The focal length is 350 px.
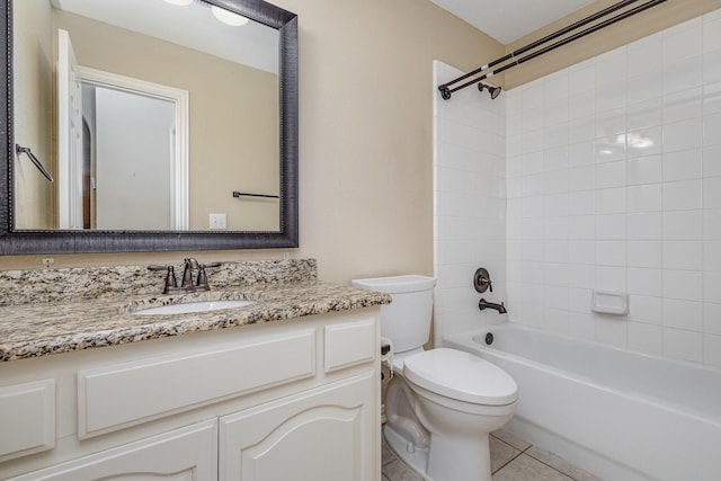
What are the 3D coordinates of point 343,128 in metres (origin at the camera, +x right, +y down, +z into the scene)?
(-0.08, -0.54, 1.70)

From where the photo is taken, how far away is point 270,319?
35.6 inches

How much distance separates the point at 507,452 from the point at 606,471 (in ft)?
1.28

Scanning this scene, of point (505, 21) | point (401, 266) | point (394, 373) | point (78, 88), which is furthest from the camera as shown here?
point (505, 21)

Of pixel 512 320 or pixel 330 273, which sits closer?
pixel 330 273

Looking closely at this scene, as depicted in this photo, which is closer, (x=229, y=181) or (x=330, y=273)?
(x=229, y=181)

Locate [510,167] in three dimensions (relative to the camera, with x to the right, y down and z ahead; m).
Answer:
(1.07, -0.52, 2.49)

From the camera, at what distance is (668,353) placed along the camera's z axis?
1805 mm

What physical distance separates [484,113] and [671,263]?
1.36m

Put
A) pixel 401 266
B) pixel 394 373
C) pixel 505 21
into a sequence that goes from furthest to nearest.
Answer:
pixel 505 21 → pixel 401 266 → pixel 394 373

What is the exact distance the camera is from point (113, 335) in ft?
2.32

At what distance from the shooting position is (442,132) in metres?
2.09

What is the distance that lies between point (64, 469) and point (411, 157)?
180 cm

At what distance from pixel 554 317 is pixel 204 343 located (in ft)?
7.16

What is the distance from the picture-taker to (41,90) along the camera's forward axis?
1038 millimetres

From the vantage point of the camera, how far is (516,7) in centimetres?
212

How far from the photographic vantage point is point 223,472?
851 millimetres

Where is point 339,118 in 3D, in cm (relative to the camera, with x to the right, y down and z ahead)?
(-10, -59, 168)

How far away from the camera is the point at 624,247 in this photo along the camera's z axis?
1.95 metres

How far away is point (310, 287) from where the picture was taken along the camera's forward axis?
132 centimetres

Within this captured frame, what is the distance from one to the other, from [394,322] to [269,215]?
739 mm

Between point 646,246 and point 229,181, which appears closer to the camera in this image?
point 229,181

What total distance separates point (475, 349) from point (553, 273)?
825 mm
